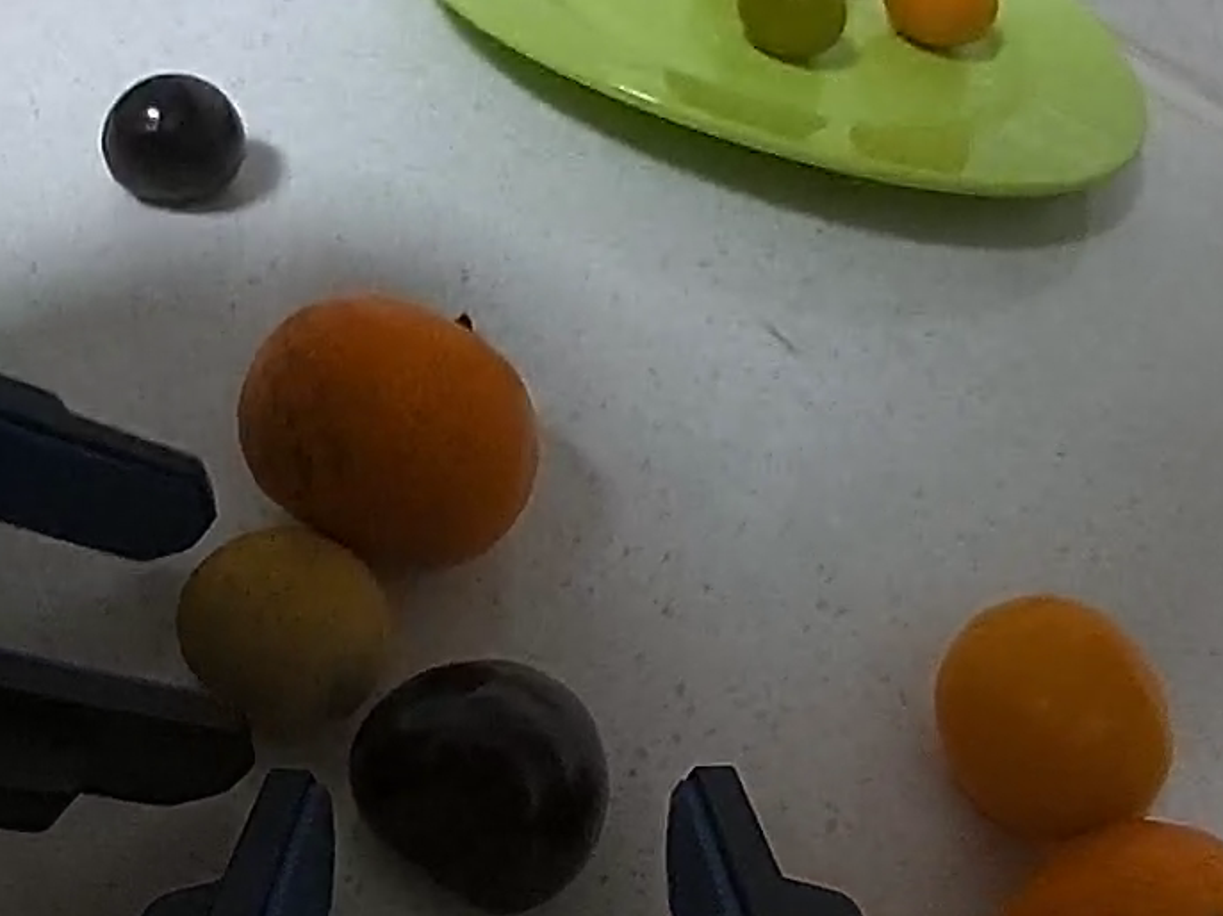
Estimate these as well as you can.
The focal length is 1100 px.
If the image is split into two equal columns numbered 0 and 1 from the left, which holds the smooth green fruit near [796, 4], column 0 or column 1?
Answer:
Column 1
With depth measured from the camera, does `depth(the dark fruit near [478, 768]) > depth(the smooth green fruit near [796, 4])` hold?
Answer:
No
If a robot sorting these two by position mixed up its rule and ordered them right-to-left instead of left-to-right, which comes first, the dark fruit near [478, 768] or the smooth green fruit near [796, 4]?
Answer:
The smooth green fruit
